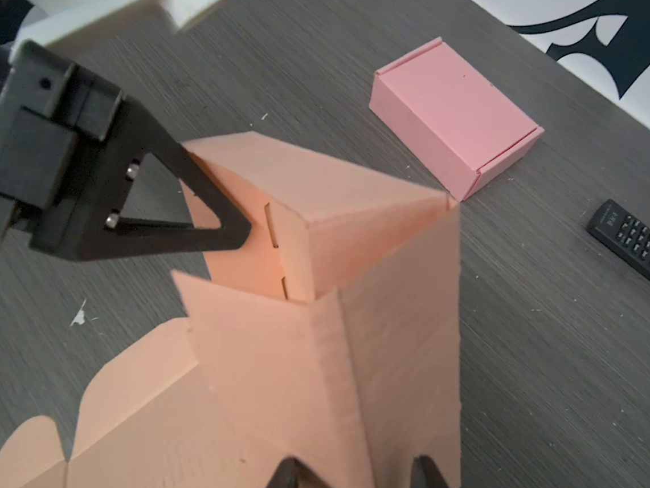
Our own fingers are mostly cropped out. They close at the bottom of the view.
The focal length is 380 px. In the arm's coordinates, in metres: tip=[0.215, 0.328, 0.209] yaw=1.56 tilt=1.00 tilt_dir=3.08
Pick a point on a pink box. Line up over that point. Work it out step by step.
Pink box: pixel (467, 133)
Going straight down, the gripper lands at: (353, 475)
Error right in the image ≈ 0.127 m
Error up in the image ≈ 0.285 m
Image right, in the arm's axes = (cos(yaw), sin(yaw)) = (cos(1.56), sin(1.56)) = (0.011, 1.000)
Image up, in the arm's axes = (-sin(yaw), cos(yaw)) = (-1.000, 0.011)
Move = error right × image right + error up × image up = 0.127 × (0.011, 1.000) + 0.285 × (-1.000, 0.011) = (-0.284, 0.130) m
Target = tip + move = (0.215, 0.328) + (-0.284, 0.130) = (-0.069, 0.458) m
Length of the move = √((-0.284)² + 0.130²) = 0.312 m
Lined up before moving (within 0.02 m)? 0.312 ≥ 0.02, so no
